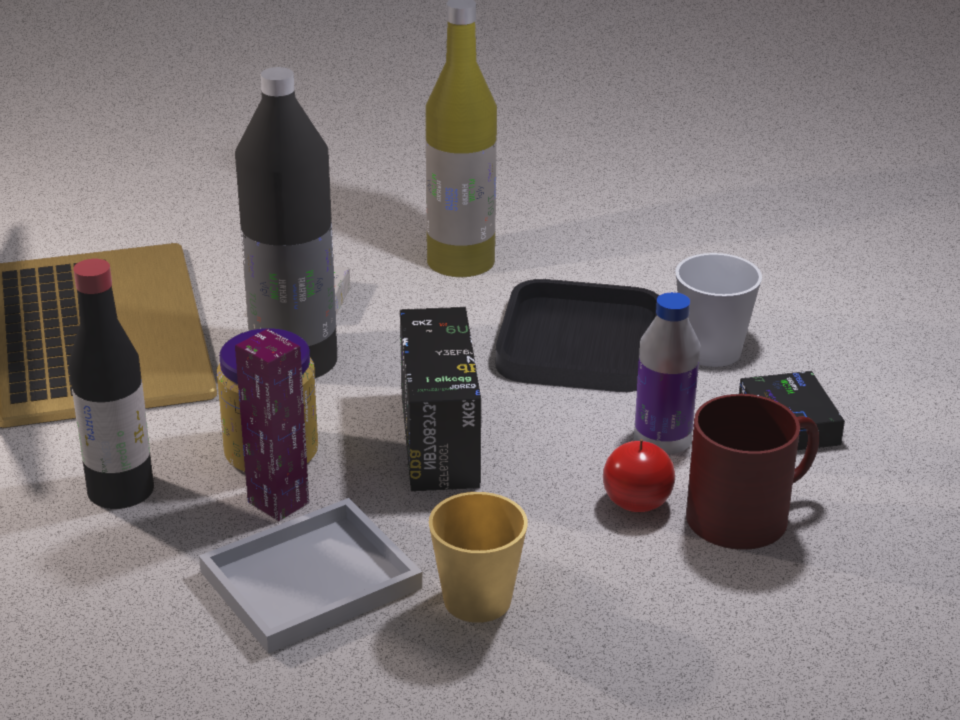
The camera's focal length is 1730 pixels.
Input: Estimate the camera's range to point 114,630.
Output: 1.41 m.
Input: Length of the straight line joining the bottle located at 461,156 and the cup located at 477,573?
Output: My estimate is 0.58 m.
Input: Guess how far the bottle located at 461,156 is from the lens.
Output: It's 1.82 m away.
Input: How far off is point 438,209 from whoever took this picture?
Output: Estimated at 1.87 m.
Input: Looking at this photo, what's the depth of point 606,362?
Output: I'd estimate 1.75 m.
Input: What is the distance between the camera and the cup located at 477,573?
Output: Around 1.38 m.
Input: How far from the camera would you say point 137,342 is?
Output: Depth: 1.76 m.
